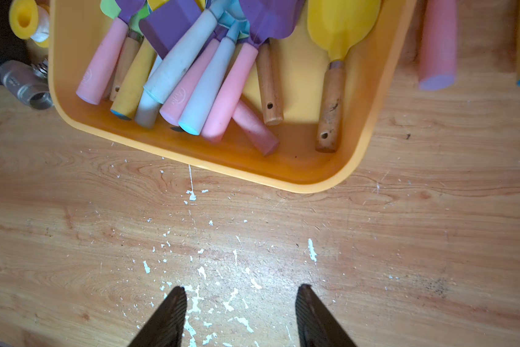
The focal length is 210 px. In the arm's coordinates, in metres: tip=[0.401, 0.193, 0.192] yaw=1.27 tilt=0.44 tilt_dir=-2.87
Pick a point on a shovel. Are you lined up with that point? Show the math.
Shovel: pixel (341, 20)
Spot straight below the gripper: (277, 208)
Error right in the picture ≈ 0.064 m
Error up in the picture ≈ 0.194 m
Picture right, in the arm's axes = (cos(yaw), sin(yaw)) = (cos(1.27), sin(1.27)) = (0.296, 0.955)
Picture up, in the arm's axes = (-sin(yaw), cos(yaw)) = (-0.955, 0.296)
Move = error right × picture right + error up × picture up = 0.064 × (0.296, 0.955) + 0.194 × (-0.955, 0.296) = (-0.166, 0.119) m
Target = tip + move = (0.401, 0.193) + (-0.166, 0.119) = (0.235, 0.312) m
Distance to move = √((-0.166)² + 0.119²) = 0.204 m
Lined up (within 0.02 m)? 0.204 ≥ 0.02, so no
